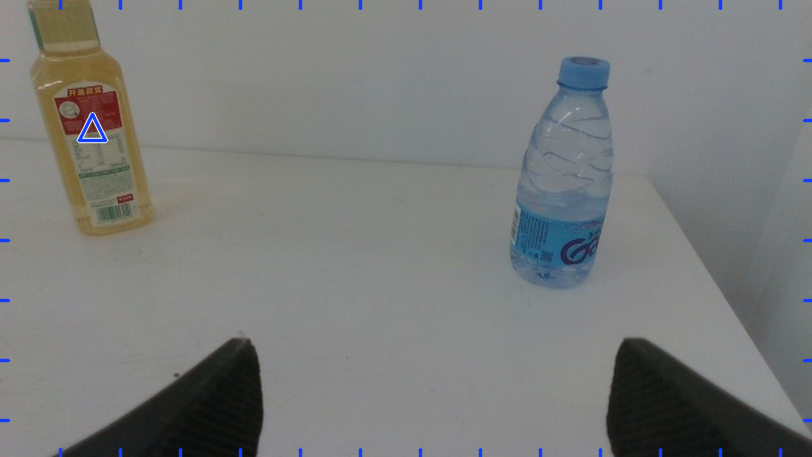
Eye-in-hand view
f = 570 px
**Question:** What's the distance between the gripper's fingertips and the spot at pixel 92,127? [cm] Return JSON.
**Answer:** {"result_cm": 41.2}

